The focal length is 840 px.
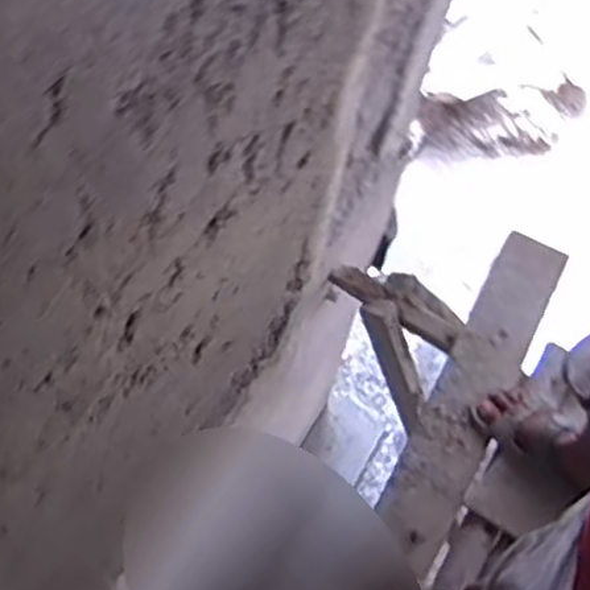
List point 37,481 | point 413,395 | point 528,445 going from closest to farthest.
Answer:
point 37,481, point 528,445, point 413,395

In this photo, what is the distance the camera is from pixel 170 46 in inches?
19.02

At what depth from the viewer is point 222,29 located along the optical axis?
1.760ft

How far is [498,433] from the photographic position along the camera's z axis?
1.450 metres

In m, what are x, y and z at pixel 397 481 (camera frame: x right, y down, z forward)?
(0.171, 0.312, 1.455)

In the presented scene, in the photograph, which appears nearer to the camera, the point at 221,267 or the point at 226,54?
the point at 226,54

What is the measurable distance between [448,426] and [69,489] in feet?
2.681

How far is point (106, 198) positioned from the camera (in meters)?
0.515

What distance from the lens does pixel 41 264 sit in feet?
1.606

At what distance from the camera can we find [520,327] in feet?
5.041

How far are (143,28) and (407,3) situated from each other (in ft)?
2.211

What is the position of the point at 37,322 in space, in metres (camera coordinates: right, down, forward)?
(-0.164, 0.018, 0.526)

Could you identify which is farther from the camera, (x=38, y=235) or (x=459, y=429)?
(x=459, y=429)

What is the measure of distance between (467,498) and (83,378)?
0.948m

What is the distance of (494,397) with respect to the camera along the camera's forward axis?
146.5 centimetres

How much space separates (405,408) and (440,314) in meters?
0.220

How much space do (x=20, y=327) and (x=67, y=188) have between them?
101 mm

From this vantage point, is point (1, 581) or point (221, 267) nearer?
point (1, 581)

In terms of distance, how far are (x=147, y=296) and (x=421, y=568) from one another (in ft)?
2.956

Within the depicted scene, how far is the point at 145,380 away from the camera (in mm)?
836

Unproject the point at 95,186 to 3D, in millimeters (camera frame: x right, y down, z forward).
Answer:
(-119, -64, 492)

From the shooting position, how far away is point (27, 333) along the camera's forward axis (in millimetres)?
519

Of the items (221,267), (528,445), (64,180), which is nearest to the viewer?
(64,180)
